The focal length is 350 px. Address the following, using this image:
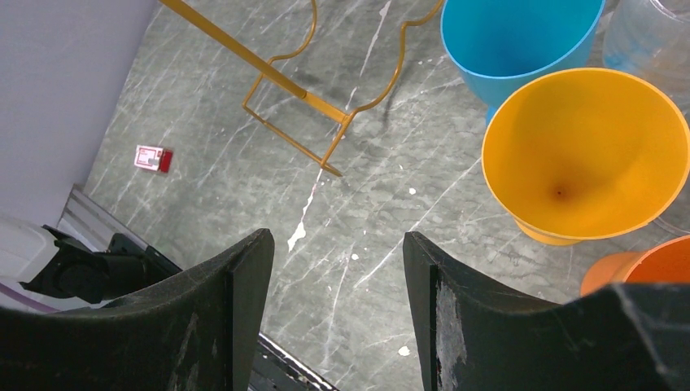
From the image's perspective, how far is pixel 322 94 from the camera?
1.456 ft

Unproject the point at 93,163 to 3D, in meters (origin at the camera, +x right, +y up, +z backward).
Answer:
(-0.493, 0.058, -0.670)

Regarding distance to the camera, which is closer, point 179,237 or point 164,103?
point 179,237

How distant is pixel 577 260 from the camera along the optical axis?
29.2 cm

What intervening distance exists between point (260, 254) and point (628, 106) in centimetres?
18.6

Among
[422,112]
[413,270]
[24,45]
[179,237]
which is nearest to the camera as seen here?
[413,270]

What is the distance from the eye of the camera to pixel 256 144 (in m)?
0.48

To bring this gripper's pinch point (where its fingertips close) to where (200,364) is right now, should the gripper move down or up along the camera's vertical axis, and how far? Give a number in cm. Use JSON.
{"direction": "down", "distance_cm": 2.0}

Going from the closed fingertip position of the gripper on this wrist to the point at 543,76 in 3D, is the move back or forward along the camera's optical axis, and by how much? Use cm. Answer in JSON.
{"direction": "forward", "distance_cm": 2.4}

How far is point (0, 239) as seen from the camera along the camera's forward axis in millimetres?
362

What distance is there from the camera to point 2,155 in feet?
1.90

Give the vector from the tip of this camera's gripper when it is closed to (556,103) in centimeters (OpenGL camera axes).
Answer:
(11.7, 6.8, -4.1)

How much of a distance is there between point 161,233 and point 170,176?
0.09 m

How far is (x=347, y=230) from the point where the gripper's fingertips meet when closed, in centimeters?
24.6

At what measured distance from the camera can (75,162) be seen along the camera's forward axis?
663 millimetres

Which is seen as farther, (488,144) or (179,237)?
(179,237)

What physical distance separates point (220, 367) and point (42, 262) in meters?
0.44

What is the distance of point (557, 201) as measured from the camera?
26.3 centimetres

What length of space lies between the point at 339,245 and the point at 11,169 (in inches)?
23.84

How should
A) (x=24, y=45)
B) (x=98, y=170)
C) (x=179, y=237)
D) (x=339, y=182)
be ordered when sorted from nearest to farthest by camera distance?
(x=339, y=182) < (x=179, y=237) < (x=24, y=45) < (x=98, y=170)

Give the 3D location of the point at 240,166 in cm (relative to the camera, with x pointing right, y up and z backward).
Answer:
(-15.3, 3.8, -48.7)

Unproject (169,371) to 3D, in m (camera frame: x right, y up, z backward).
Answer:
(-0.034, -0.033, -0.066)

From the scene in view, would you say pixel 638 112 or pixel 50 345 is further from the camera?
pixel 638 112

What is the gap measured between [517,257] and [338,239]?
18.3 centimetres

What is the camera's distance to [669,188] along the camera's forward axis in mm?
151

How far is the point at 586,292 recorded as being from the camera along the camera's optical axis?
0.28m

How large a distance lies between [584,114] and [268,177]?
357 millimetres
